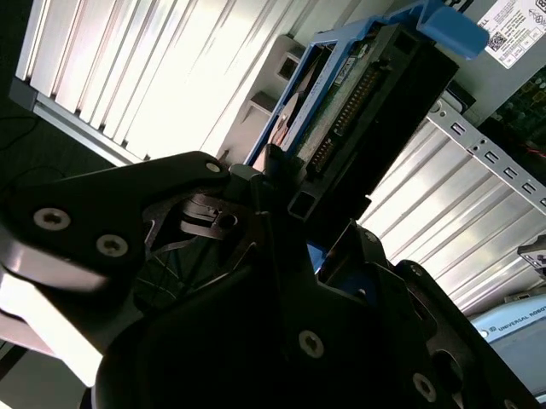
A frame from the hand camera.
Operator: Is it the surface at (504, 108) or the surface at (212, 184) that's closer to the camera?
Options: the surface at (504, 108) | the surface at (212, 184)
Robot: the surface at (212, 184)
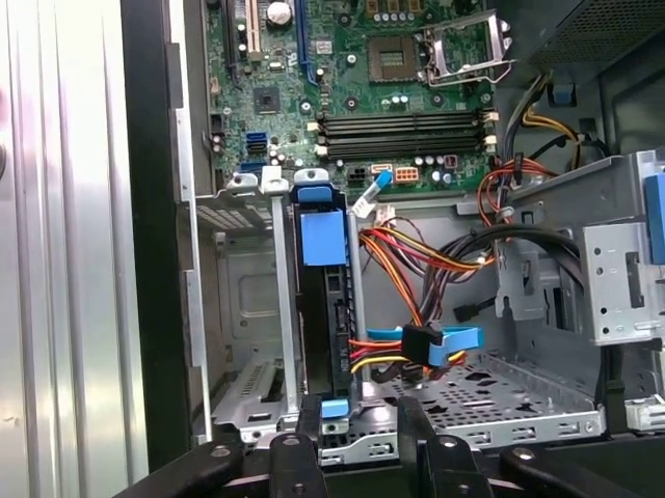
Operator: Is it the surface at (480, 315) or the surface at (162, 266) that's closer to the camera?
Options: the surface at (162, 266) | the surface at (480, 315)
Robot: the surface at (162, 266)
